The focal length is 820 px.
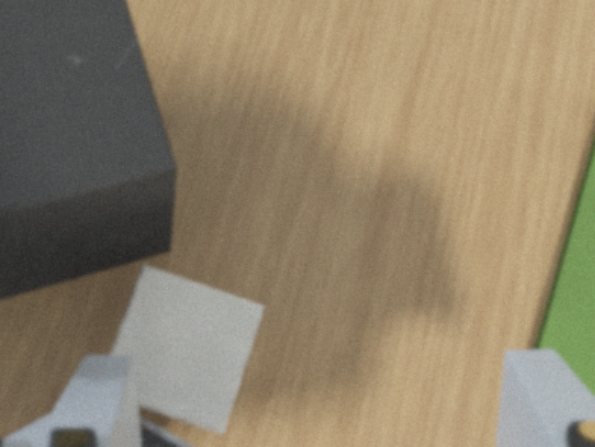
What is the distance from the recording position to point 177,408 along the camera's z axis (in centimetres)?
15.6

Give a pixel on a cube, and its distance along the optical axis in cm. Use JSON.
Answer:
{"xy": [186, 347], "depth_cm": 15.9}

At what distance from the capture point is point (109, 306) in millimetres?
183

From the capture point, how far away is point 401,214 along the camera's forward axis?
0.655 feet

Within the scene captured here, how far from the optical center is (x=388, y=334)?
0.630 ft

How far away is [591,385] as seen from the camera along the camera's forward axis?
7.62 inches

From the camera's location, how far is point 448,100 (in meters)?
0.209
